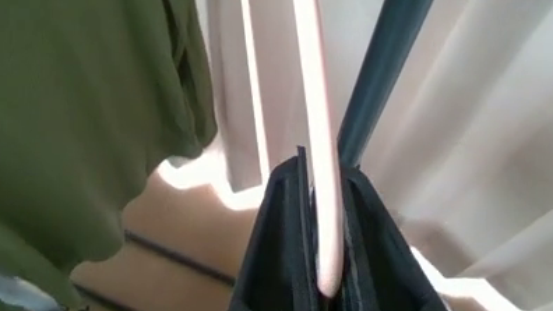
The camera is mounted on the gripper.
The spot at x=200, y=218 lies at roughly 108.0 centimeters from the camera.
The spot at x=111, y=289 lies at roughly 101.1 centimeters from the camera.
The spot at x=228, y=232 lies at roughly 107.2 centimeters from the camera.
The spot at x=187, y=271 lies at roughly 103.8 centimeters from the camera.
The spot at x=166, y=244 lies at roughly 104.9 centimeters from the camera.
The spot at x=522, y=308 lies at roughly 104.2 centimeters from the camera.
